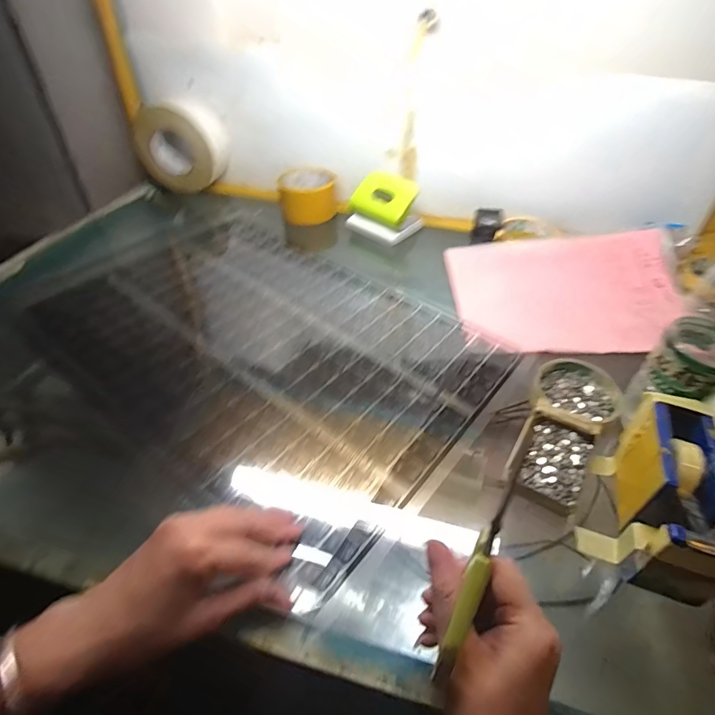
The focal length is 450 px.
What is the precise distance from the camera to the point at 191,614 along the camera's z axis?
11.71 inches

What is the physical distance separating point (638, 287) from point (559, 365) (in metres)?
0.233

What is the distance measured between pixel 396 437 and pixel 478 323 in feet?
0.679

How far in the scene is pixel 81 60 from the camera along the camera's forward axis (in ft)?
2.972

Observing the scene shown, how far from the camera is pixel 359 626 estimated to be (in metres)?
0.322

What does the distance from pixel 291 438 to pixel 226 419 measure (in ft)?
0.226

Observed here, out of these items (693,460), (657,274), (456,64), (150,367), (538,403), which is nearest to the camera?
(693,460)

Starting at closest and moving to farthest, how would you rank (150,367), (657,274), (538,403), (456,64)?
(538,403), (150,367), (657,274), (456,64)

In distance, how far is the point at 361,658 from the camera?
313 mm

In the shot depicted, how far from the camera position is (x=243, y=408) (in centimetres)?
46.3

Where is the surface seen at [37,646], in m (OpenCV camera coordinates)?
(-0.183, 0.165, 0.281)

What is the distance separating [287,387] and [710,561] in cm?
37.0

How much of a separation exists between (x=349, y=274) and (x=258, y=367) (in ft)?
0.677

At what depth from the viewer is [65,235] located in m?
0.728

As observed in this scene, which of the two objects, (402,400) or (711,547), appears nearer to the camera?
(711,547)

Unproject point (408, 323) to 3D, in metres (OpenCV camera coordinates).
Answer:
(0.064, -0.043, 0.556)

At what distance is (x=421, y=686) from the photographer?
0.303 m

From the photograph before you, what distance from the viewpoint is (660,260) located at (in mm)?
616

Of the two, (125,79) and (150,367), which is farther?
(125,79)

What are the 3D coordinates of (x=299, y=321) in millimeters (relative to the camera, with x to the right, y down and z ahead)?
(-70, -46, 559)

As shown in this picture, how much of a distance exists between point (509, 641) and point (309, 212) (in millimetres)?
671

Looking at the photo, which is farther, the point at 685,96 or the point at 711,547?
the point at 685,96

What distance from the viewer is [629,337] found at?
0.546 m
